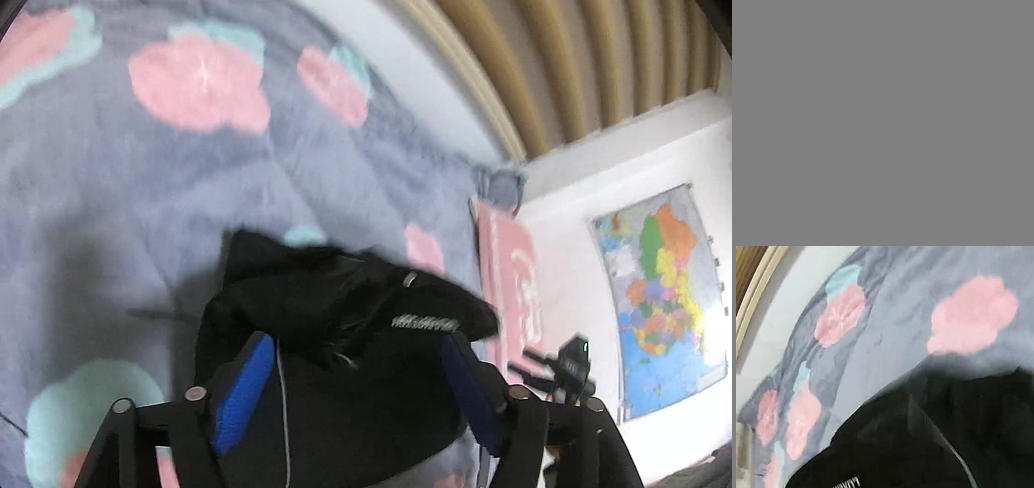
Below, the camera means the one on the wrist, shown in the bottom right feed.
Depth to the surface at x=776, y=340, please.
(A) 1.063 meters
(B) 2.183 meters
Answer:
A
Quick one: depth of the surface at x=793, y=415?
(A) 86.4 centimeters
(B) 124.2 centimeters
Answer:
A
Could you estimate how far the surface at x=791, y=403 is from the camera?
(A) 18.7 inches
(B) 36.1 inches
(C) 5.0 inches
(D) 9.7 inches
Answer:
B
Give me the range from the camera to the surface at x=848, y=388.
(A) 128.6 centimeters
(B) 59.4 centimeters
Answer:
B
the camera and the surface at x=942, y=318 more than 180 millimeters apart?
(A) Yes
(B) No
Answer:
A
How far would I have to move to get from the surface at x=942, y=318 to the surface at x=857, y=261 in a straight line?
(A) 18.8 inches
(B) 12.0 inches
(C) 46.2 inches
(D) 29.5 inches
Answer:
A
